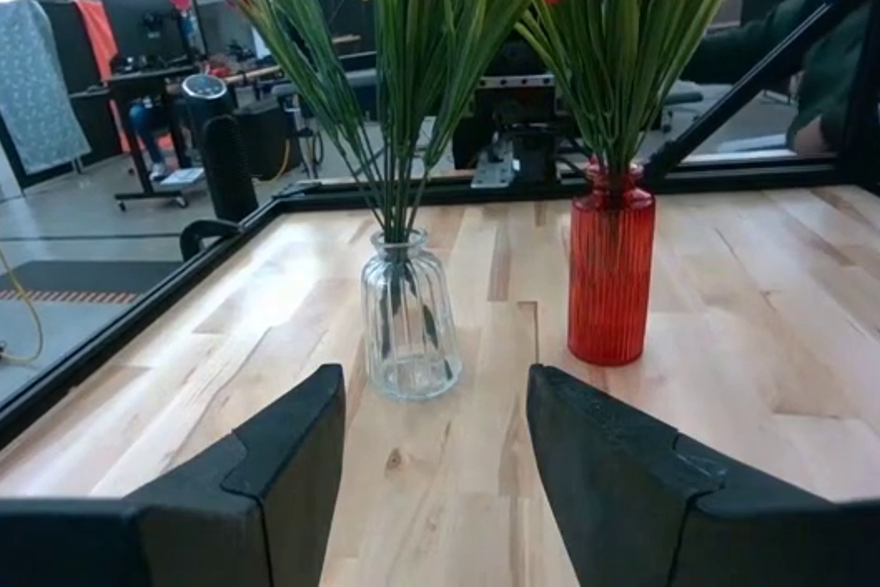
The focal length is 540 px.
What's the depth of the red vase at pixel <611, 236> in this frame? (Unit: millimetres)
Roughly 341mm
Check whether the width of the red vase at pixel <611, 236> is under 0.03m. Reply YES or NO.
NO
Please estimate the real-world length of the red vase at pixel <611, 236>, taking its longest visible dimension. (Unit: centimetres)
Roughly 12.6cm
